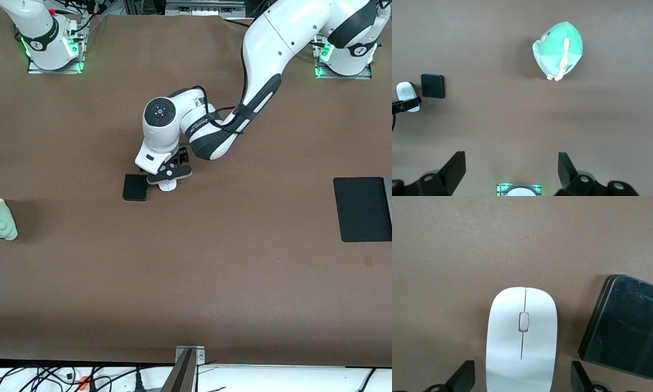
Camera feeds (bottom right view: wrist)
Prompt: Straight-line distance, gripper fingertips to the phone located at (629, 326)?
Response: ~10 centimetres.

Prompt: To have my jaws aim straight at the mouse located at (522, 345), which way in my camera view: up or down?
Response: Up.

